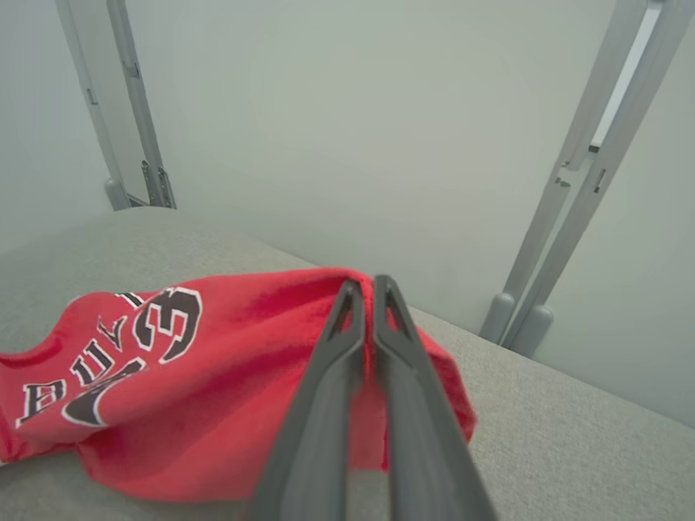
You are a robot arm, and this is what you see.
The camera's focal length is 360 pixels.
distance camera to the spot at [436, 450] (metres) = 0.056
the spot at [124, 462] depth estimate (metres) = 0.213
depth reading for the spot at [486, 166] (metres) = 0.580
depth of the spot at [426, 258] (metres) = 0.725
